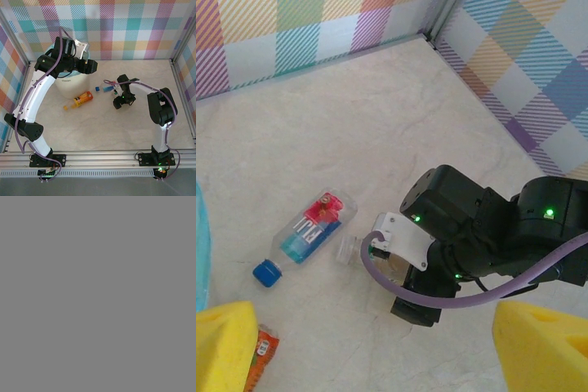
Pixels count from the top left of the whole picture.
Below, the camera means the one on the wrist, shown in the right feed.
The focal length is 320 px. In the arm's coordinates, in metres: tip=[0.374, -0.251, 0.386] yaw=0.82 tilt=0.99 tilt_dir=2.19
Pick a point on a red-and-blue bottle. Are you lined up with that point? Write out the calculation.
Red-and-blue bottle: pixel (313, 227)
Going straight down, the gripper lands at: (287, 360)
Gap right in the picture ≈ 0.011 m
Gap up in the picture ≈ 0.154 m
Picture right, in the arm's axes = (cos(yaw), sin(yaw)) = (cos(0.82), sin(0.82)) = (0.682, 0.731)
Picture up, in the arm's axes = (-sin(yaw), cos(yaw)) = (-0.731, 0.682)
Move = gap right × picture right + gap up × picture up = 0.011 × (0.682, 0.731) + 0.154 × (-0.731, 0.682) = (-0.105, 0.113) m
New position = tip + move = (0.374, -0.251) + (-0.105, 0.113) = (0.269, -0.138) m
Distance to move = √((-0.105)² + 0.113²) = 0.154 m
Lined up (within 0.02 m)? 0.154 ≥ 0.02, so no
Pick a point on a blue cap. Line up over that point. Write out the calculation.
Blue cap: pixel (267, 273)
Going straight down, the gripper lands at: (287, 360)
Gap right in the picture ≈ -0.038 m
Gap up in the picture ≈ 0.093 m
Picture right, in the arm's axes = (cos(yaw), sin(yaw)) = (cos(0.82), sin(0.82)) = (0.682, 0.731)
Picture up, in the arm's axes = (-sin(yaw), cos(yaw)) = (-0.731, 0.682)
Move = gap right × picture right + gap up × picture up = -0.038 × (0.682, 0.731) + 0.093 × (-0.731, 0.682) = (-0.094, 0.036) m
New position = tip + move = (0.374, -0.251) + (-0.094, 0.036) = (0.280, -0.215) m
Distance to move = √((-0.094)² + 0.036²) = 0.101 m
Lined up before moving (within 0.02 m)? 0.101 ≥ 0.02, so no
